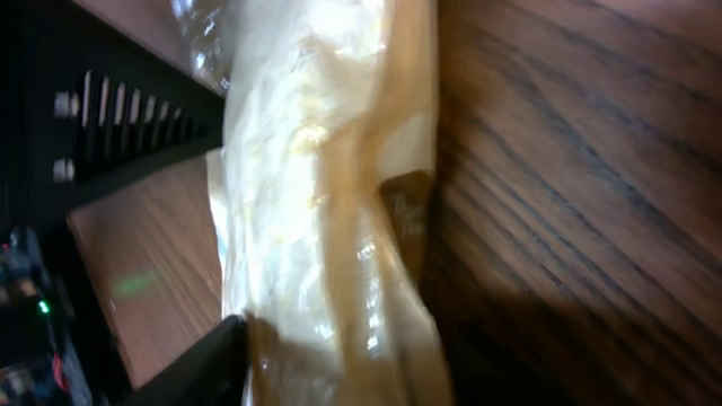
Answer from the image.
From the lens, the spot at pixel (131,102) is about 11.5 centimeters away.
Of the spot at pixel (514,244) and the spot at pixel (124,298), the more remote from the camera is the spot at pixel (124,298).
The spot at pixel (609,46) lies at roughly 7.2 centimeters from the camera.
